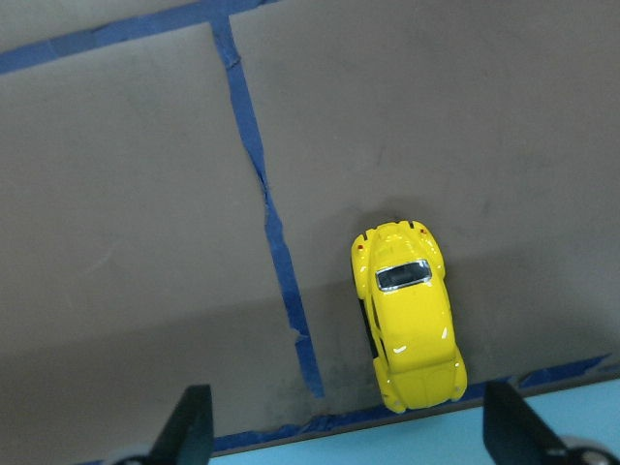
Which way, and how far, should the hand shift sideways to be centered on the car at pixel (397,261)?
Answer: 3.0 cm right
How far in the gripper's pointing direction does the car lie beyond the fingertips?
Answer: 6.6 cm
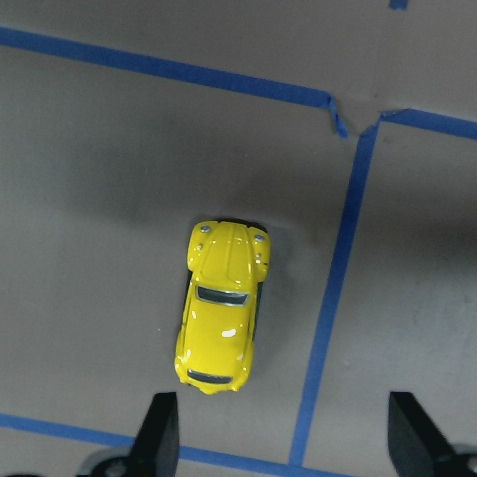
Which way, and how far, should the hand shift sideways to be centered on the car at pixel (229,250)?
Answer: 2.4 cm left
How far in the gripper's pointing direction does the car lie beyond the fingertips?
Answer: 10.5 cm
